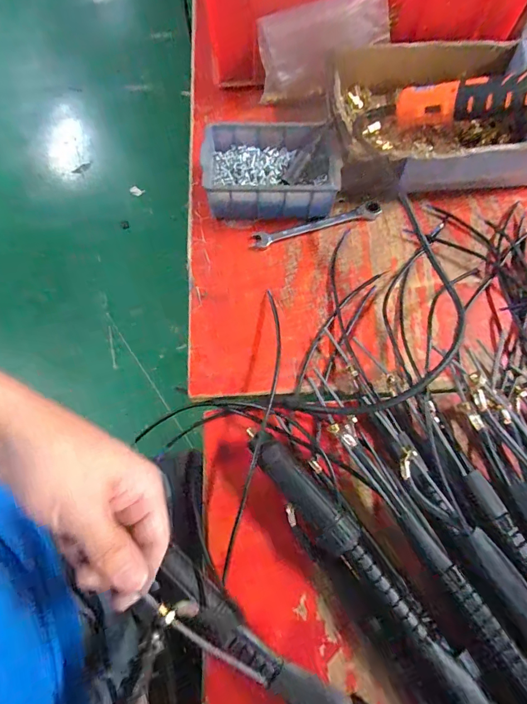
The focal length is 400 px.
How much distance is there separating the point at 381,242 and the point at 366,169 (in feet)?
0.26

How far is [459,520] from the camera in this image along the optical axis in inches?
12.23

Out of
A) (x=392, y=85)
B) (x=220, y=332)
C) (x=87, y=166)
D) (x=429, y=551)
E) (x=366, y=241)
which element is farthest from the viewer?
(x=87, y=166)

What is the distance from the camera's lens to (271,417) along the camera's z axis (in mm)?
369

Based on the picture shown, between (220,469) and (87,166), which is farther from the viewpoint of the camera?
(87,166)

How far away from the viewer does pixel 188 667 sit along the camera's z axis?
1.166ft

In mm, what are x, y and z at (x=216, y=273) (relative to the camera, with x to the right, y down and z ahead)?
(-50, -85, 433)

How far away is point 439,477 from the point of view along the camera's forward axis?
32.5 centimetres

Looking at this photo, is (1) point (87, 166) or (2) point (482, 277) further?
(1) point (87, 166)

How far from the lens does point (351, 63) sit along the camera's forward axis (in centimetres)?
49.8

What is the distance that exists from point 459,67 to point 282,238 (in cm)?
32.1

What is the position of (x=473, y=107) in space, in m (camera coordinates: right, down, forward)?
(0.240, -0.279, 0.457)

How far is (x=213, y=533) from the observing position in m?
0.34

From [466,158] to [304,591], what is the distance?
449 millimetres

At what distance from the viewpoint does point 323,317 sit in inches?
16.31

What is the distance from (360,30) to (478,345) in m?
0.39

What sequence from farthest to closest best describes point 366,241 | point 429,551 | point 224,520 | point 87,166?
1. point 87,166
2. point 366,241
3. point 224,520
4. point 429,551

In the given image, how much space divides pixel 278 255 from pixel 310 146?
0.417ft

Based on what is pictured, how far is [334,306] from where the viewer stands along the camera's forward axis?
41.9 cm

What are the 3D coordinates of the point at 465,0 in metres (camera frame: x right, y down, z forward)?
(0.232, -0.404, 0.460)

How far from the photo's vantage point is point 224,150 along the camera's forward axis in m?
0.46

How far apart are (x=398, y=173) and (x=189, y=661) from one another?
20.51 inches
